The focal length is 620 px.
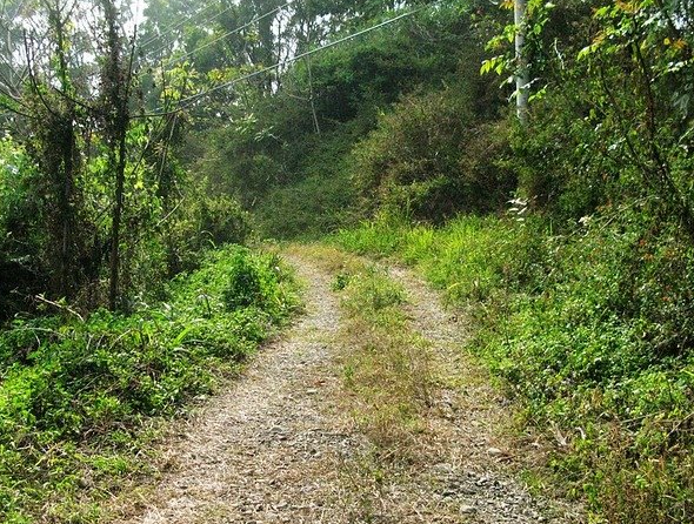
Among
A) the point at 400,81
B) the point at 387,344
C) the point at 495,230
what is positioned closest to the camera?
the point at 387,344

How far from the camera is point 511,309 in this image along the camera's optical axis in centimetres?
662

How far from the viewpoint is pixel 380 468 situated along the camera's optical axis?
3.75 m

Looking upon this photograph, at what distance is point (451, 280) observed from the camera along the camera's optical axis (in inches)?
348

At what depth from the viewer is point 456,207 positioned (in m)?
14.7

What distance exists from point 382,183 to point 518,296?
1026 cm

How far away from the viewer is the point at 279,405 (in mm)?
5016

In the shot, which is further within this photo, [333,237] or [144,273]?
[333,237]

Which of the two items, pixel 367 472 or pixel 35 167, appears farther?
pixel 35 167

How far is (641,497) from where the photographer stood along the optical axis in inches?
117

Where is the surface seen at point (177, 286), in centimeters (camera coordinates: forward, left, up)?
(901, 250, -36)

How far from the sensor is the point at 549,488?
353 centimetres

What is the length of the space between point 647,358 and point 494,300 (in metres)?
2.69

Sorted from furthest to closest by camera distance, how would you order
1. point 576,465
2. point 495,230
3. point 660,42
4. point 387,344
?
point 495,230, point 387,344, point 660,42, point 576,465

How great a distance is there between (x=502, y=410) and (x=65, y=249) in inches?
202

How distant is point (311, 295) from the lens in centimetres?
960

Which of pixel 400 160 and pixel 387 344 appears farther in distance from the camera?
pixel 400 160

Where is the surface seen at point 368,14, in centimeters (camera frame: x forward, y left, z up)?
(2619, -87, 1013)

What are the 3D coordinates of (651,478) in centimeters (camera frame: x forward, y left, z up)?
(309, -151, -108)

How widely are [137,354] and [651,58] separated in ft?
16.0

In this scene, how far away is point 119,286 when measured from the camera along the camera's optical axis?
7367 mm

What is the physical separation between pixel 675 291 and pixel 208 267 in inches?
283

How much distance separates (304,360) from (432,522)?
10.4 feet
